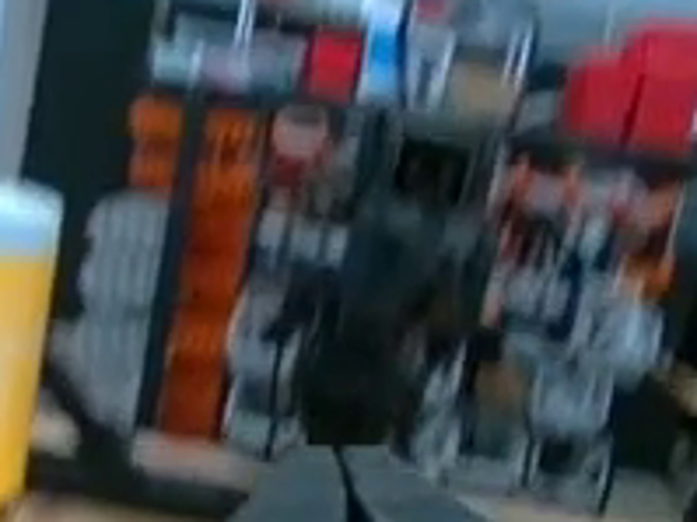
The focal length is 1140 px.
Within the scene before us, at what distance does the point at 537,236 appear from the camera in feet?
7.76

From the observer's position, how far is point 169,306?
9.203 feet

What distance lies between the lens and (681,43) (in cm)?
230.9

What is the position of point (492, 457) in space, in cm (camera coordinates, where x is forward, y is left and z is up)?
(240.0, -29.2, -41.1)

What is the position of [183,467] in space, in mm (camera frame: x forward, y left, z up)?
(812, 121, -151)

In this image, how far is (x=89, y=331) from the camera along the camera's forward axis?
118.13 inches

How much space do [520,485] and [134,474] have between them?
1.70m

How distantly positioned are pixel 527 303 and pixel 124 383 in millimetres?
1119

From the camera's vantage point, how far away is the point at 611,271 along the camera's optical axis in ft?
7.65

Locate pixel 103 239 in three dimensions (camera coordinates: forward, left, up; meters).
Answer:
(2.979, 0.659, 0.055)

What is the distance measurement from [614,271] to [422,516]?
2.30 meters

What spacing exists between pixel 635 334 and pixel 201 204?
1.07 m

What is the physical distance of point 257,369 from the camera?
8.791 feet

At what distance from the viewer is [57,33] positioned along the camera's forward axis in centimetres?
422.4

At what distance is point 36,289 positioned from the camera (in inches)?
24.30

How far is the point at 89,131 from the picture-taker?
4241 millimetres
